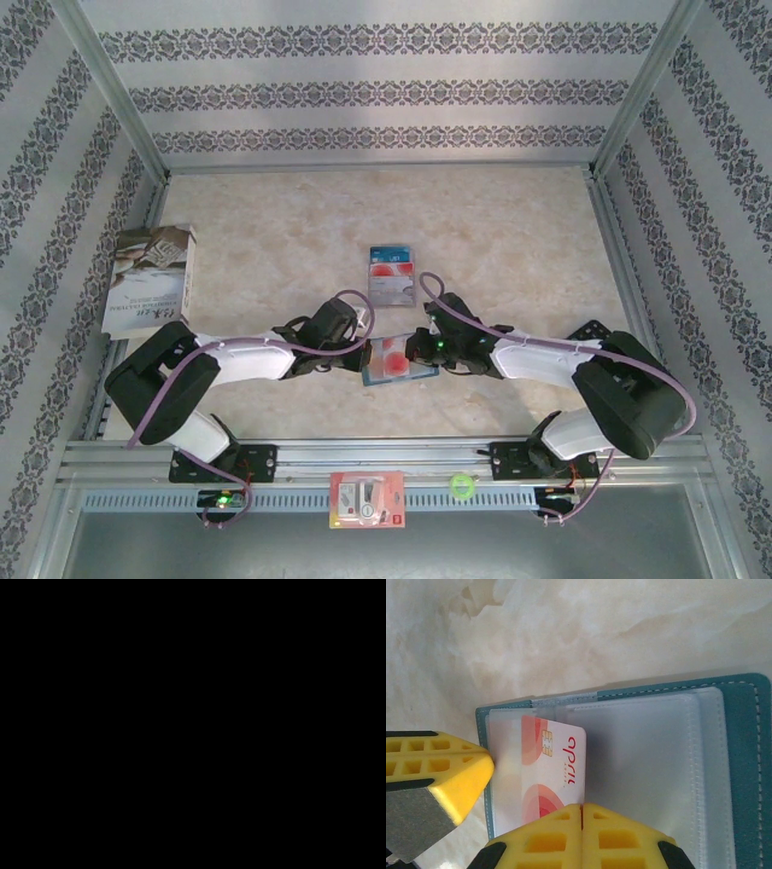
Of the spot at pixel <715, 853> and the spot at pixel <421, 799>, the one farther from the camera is the spot at pixel <421, 799>.
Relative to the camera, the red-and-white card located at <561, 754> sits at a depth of 10 cm.
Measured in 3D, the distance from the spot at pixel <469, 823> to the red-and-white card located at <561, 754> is 14 cm.
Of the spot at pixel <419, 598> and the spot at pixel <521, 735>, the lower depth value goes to the spot at pixel <521, 735>.
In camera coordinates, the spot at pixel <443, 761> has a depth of 13 cm.
